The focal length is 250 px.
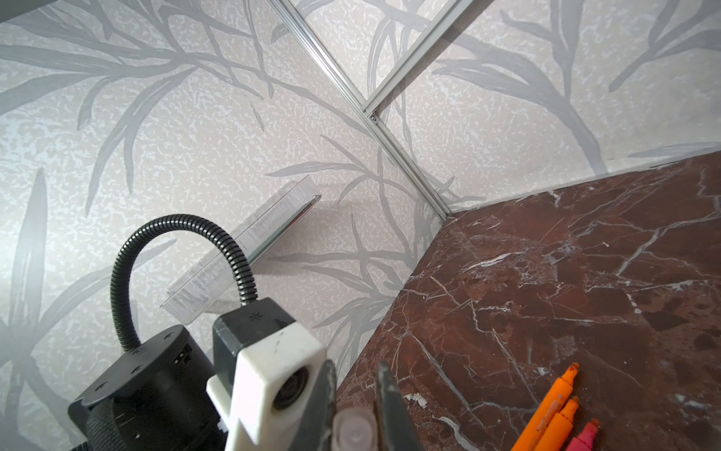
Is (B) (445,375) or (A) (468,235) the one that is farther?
(A) (468,235)

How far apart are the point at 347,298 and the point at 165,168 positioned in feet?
1.67

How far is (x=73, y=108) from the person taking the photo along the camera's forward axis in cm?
49.5

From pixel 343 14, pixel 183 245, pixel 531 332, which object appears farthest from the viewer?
pixel 343 14

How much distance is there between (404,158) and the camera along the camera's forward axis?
782 mm

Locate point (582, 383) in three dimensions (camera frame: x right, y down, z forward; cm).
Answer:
(25.6, 16.0, 27.8)

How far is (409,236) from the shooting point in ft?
2.59

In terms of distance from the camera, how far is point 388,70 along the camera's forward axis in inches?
24.80

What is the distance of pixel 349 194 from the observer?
723 millimetres

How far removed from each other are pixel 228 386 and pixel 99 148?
2.087ft

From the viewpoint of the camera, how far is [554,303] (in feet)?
1.18

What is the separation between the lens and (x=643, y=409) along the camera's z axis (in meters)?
0.23

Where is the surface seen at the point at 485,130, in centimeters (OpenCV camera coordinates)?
(30.8, -20.7, 57.8)

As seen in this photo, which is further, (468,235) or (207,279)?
(468,235)

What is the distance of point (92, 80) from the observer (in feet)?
1.68

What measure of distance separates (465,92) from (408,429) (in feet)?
2.07

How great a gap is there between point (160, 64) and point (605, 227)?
0.90m
